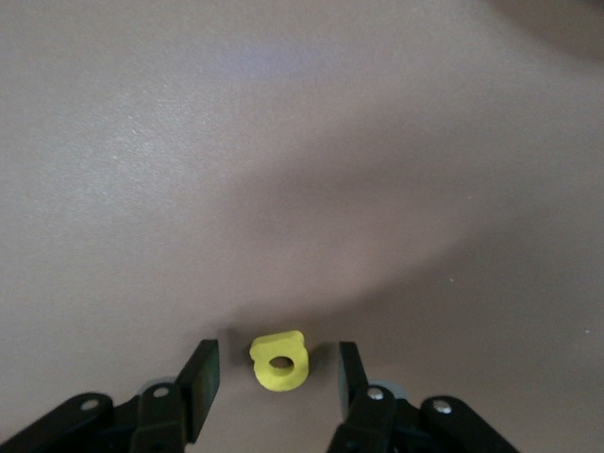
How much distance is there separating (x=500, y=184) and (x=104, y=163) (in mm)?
167

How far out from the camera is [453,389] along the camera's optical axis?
0.172 meters

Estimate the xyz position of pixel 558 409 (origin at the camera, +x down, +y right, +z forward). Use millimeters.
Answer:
(87, 121, 173)

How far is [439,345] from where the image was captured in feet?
0.549

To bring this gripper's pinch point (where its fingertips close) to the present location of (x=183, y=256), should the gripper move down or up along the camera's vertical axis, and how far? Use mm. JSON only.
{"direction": "up", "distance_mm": 47}

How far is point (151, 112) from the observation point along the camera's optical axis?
0.148 m

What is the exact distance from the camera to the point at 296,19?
141 mm

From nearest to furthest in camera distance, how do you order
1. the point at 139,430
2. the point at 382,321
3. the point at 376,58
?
the point at 139,430 → the point at 376,58 → the point at 382,321

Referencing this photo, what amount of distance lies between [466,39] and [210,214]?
125 mm

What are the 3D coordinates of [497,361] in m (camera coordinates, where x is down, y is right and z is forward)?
(0.062, 0.090, 0.168)

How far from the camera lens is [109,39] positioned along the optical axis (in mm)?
143

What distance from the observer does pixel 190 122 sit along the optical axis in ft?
0.488

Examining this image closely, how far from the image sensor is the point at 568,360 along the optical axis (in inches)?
6.61

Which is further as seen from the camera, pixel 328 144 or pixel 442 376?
pixel 442 376

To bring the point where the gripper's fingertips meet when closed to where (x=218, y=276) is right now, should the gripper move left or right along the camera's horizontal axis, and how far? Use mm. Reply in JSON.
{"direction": "left", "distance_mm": 27}

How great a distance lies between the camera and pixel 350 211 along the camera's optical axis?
155 mm

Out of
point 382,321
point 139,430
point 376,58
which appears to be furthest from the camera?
point 382,321

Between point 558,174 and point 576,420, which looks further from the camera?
point 576,420

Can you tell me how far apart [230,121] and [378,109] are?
0.060 m

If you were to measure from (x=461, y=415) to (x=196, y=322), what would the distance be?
113 millimetres

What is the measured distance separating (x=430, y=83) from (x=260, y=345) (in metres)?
0.131

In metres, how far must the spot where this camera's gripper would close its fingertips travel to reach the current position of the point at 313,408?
0.032

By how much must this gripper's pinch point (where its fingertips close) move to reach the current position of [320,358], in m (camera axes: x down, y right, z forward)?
(0.001, 0.018, 0.005)

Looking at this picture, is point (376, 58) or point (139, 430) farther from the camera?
point (376, 58)

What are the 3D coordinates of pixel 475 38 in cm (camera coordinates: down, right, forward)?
(-7.4, 6.7, 14.2)

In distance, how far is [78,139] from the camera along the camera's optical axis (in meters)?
0.150

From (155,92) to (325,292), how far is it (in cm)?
11.0
